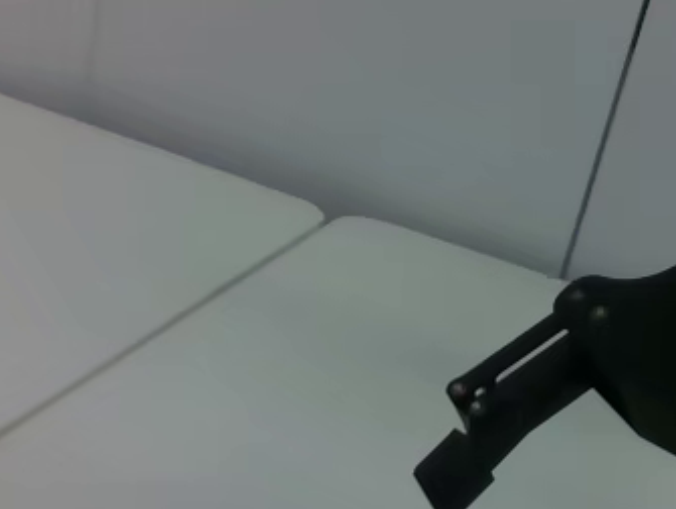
the point at x=457, y=207 z distance from camera ... 86.8 cm
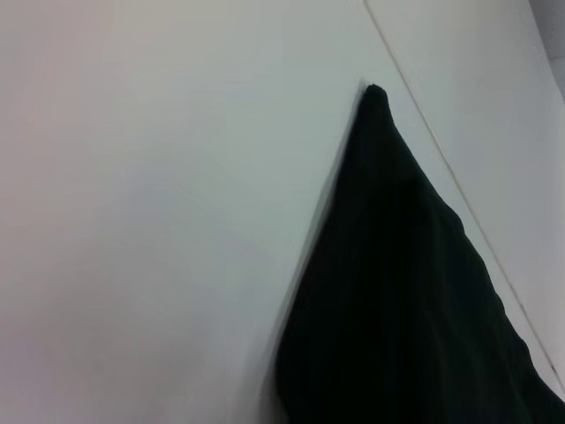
the point at x=457, y=87 z distance from camera ... 43.9 cm
